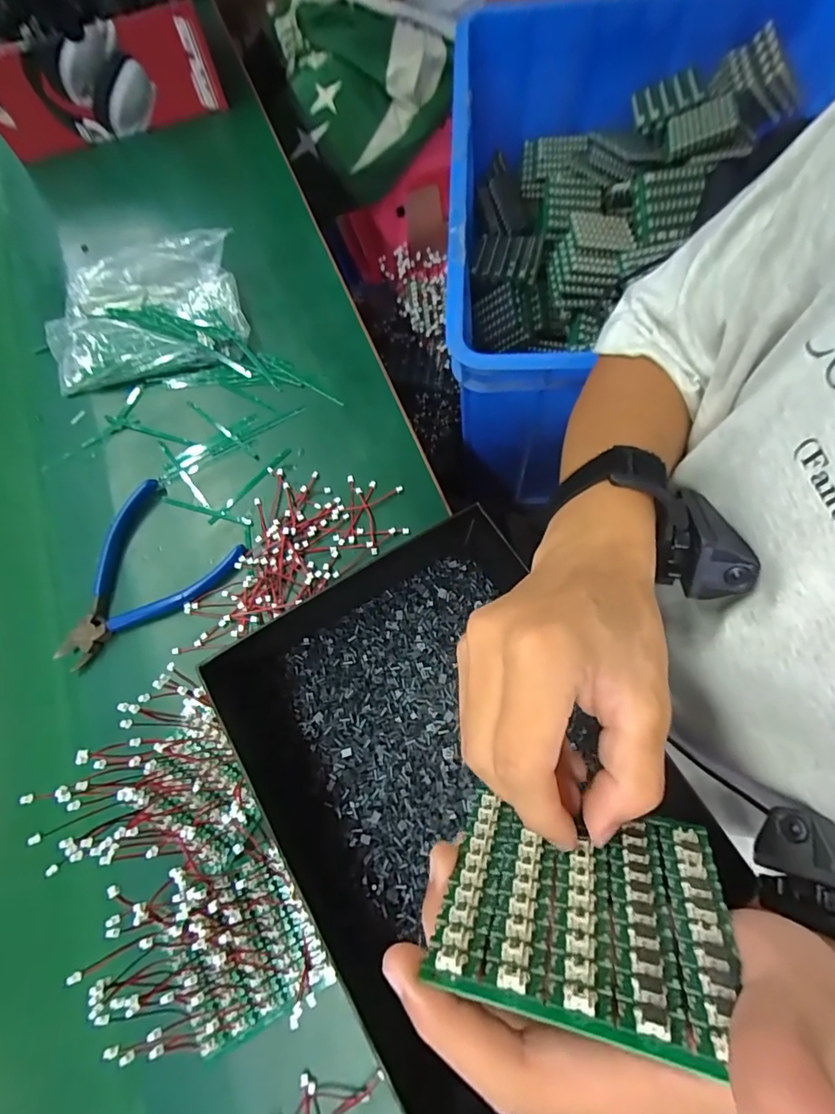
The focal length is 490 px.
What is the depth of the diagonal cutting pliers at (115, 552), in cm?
37.4
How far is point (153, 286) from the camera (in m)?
0.426
